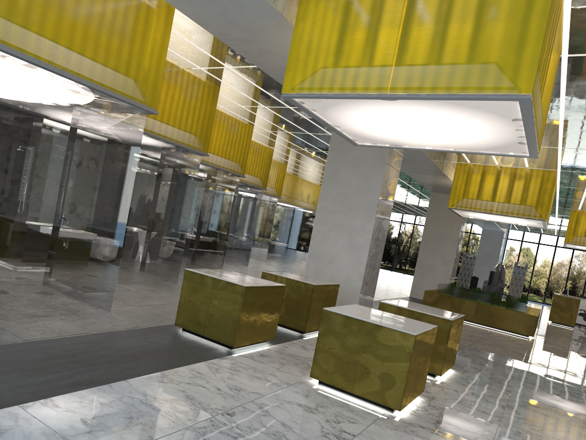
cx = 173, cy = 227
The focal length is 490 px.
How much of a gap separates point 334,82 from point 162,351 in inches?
184

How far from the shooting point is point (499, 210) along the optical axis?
58.1 feet

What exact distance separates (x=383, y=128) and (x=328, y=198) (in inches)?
219

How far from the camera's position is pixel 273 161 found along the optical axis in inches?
1077

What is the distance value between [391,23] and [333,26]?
0.79 m

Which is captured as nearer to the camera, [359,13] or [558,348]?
[359,13]

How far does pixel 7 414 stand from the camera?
4.58m

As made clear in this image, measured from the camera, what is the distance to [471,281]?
21488mm

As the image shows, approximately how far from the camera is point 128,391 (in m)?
5.68

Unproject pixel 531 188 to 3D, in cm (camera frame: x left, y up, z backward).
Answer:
(-1258, 138, -1717)

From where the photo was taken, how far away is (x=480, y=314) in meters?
18.1

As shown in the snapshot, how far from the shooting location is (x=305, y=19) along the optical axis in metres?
7.14

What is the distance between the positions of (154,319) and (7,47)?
5.39 m

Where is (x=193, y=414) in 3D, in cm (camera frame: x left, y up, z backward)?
(-21, -206, -539)

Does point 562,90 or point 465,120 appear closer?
point 465,120

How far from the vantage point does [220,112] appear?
17.2 metres

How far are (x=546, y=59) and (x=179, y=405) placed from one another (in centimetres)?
618

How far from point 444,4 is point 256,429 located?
18.3 ft

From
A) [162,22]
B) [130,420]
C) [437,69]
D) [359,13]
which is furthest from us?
[162,22]

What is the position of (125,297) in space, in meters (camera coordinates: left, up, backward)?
(1.10, -1.58, -11.00)

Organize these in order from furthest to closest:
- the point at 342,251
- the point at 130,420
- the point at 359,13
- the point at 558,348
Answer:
the point at 558,348 > the point at 342,251 > the point at 359,13 > the point at 130,420

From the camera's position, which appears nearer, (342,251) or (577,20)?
(577,20)

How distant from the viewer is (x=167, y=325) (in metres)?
9.19
